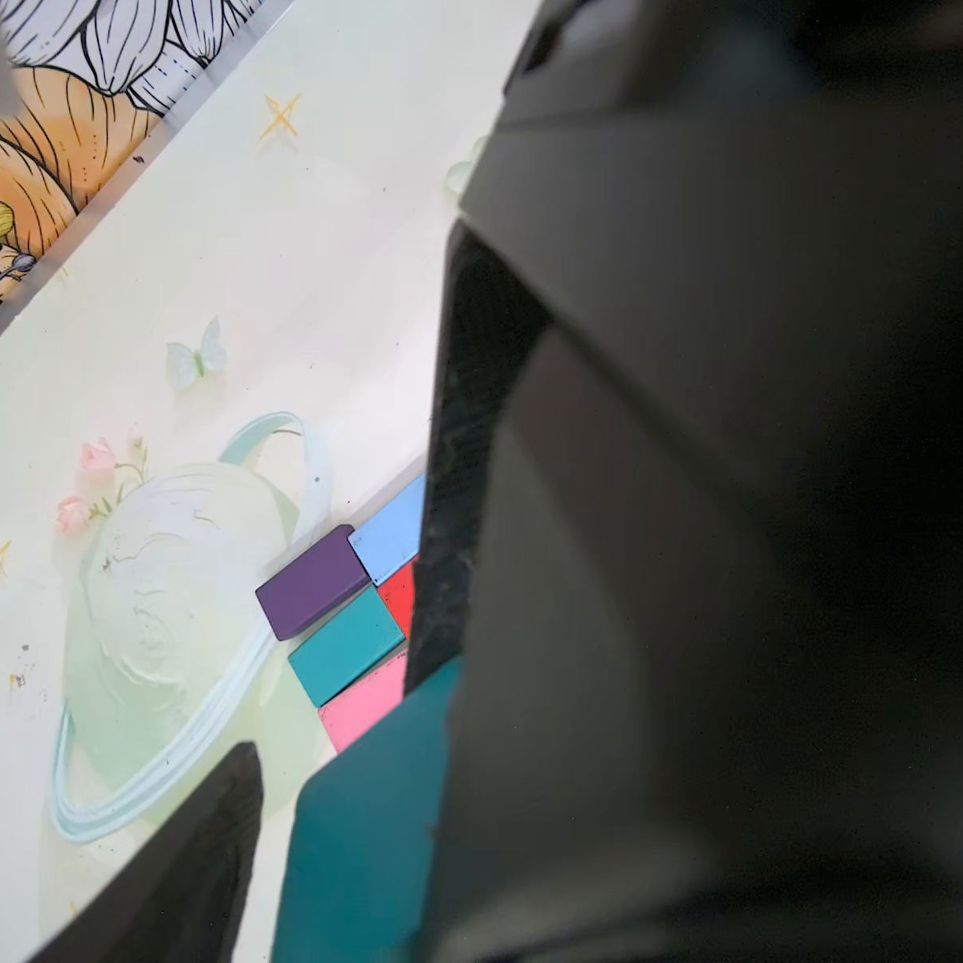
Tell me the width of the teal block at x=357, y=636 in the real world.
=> That'd be about 31 mm.
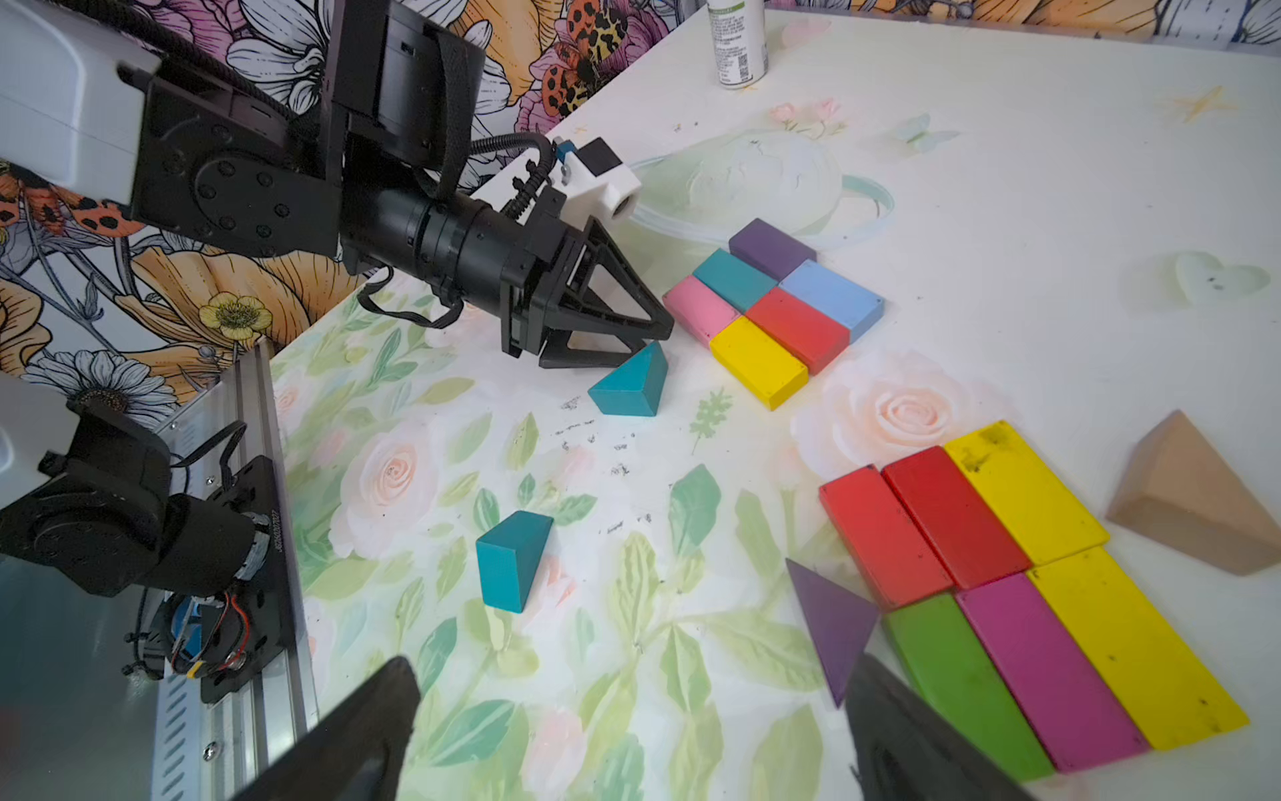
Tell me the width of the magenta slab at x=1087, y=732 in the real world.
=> That'd be about 30 mm.
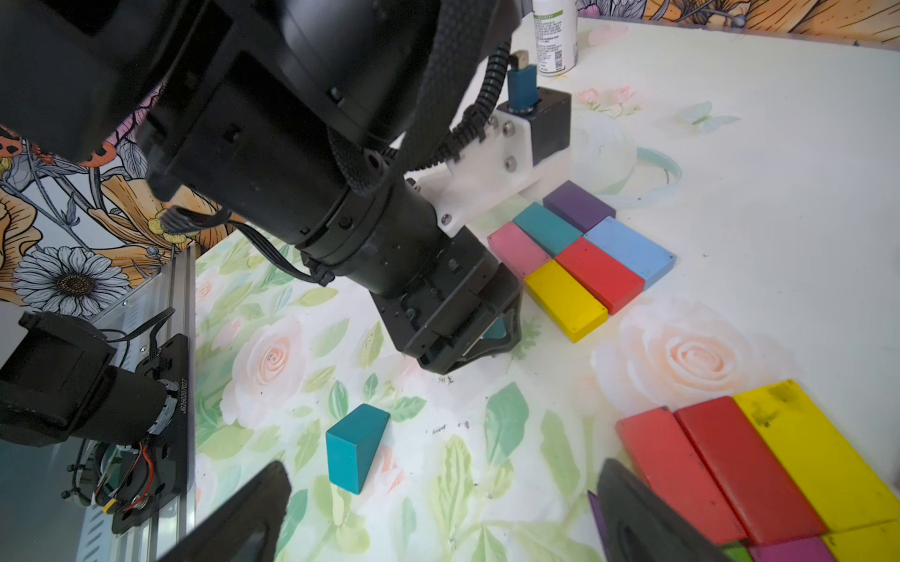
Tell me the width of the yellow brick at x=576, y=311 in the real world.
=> That'd be about 33 mm.
